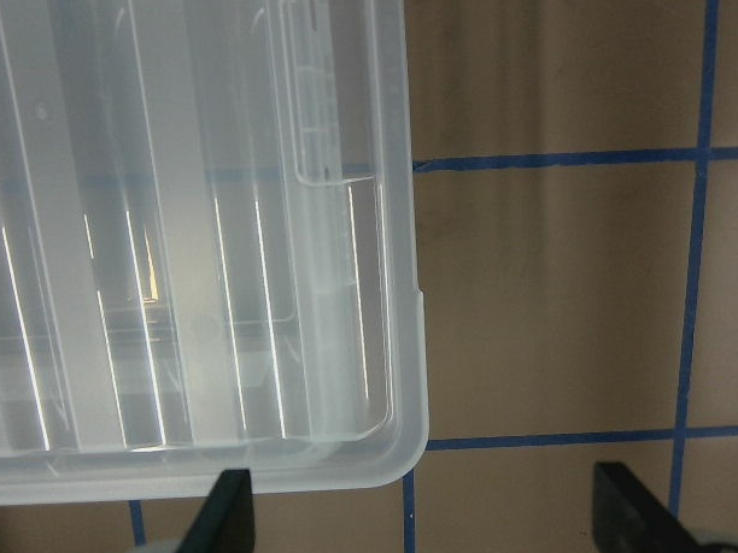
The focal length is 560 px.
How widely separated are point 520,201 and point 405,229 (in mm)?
201

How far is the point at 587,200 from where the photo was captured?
44.3cm

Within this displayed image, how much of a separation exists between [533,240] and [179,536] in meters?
0.410

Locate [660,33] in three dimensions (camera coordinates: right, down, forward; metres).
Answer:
(0.219, -0.183, 0.416)

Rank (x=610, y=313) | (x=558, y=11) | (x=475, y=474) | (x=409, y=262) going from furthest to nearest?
(x=475, y=474) → (x=610, y=313) → (x=558, y=11) → (x=409, y=262)

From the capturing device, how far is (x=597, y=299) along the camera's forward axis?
1.512 ft

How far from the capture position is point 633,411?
1.583 feet

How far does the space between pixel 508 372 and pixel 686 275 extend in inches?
6.54

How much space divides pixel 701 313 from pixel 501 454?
206 mm

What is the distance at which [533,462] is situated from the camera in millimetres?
494

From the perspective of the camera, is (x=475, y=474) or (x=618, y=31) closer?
(x=618, y=31)

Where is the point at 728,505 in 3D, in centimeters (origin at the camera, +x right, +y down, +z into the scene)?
(32.7, 20.9, 50.2)

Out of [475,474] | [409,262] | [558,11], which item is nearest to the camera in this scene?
[409,262]

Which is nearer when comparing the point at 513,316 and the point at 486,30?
the point at 486,30

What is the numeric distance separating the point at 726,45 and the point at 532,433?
345 mm

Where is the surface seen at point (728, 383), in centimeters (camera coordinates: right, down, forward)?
(31.0, 9.2, 47.6)

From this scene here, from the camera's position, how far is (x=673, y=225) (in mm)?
448

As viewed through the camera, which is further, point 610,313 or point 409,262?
point 610,313

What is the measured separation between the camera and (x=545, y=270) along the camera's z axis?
456 mm

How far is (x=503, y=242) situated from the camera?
1.480 ft

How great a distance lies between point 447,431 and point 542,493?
105 mm

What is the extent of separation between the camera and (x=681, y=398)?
479 millimetres

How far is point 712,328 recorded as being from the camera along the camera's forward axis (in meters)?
0.466
